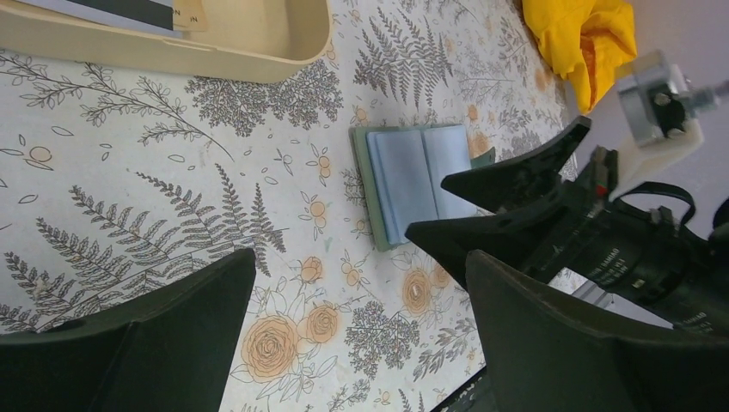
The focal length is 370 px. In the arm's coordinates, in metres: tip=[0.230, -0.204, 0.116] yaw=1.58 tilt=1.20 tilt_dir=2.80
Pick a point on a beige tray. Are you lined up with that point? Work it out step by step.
Beige tray: pixel (266, 38)
Going straight down, the gripper lands at: (244, 264)
Gap right in the picture ≈ -0.001 m
Gap up in the picture ≈ 0.151 m
Picture right, in the arm's axes = (cos(yaw), sin(yaw)) = (cos(1.58), sin(1.58)) = (-0.009, 1.000)
Picture up, in the arm's axes = (-sin(yaw), cos(yaw)) = (-1.000, -0.009)
Move = gap right * picture right + gap up * picture up = -0.001 * (-0.009, 1.000) + 0.151 * (-1.000, -0.009) = (-0.151, -0.002) m
New position = tip + move = (0.230, -0.204) + (-0.151, -0.002) = (0.079, -0.206) m
Distance to move = sqrt((-0.151)^2 + (-0.002)^2) = 0.151 m
Lined up (within 0.02 m)? 0.151 >= 0.02, so no
